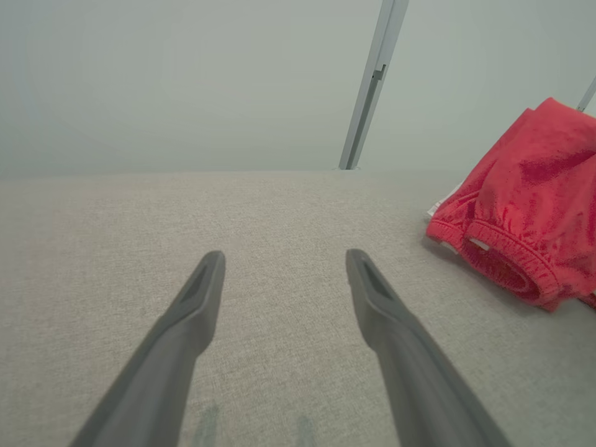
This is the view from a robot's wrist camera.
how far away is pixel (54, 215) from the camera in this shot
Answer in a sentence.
The z-distance from the camera to pixel (54, 215) is 26.2 centimetres.
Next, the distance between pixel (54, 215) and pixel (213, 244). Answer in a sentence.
The segment joining pixel (54, 215) and pixel (213, 244) has a length of 14.6 centimetres.
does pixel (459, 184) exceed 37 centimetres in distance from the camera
Yes.
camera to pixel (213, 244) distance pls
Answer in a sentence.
From where the picture was taken, pixel (213, 244) is about 26.1 centimetres away.
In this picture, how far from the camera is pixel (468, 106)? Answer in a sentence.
From the lens, pixel (468, 106) is about 97.0 centimetres away.
